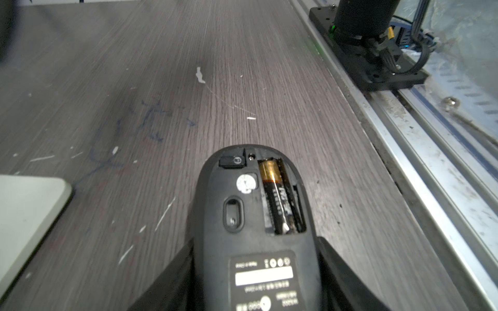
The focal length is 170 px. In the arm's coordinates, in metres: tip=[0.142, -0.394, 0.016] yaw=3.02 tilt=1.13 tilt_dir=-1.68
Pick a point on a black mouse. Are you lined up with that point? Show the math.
Black mouse: at (253, 210)
Spot straight below the gripper: (253, 247)
Offset right in the picture ≈ 0.000 m
Offset up in the picture ≈ 0.010 m
Picture right, in the arm's axes = (cos(yaw), sin(yaw)) = (cos(3.02), sin(3.02)) = (-0.993, 0.121)
Picture up, in the arm's axes = (-sin(yaw), cos(yaw)) = (-0.121, -0.993)
Move = offset right * picture right + offset up * picture up = 0.000 * (-0.993, 0.121) + 0.010 * (-0.121, -0.993) = (-0.001, -0.010) m
Goal = tip + move = (0.142, -0.394) + (-0.001, -0.010) = (0.141, -0.404) m
Distance to move = sqrt((-0.001)^2 + (-0.010)^2) = 0.010 m
Lined up (within 0.02 m)? 0.010 < 0.02, so yes
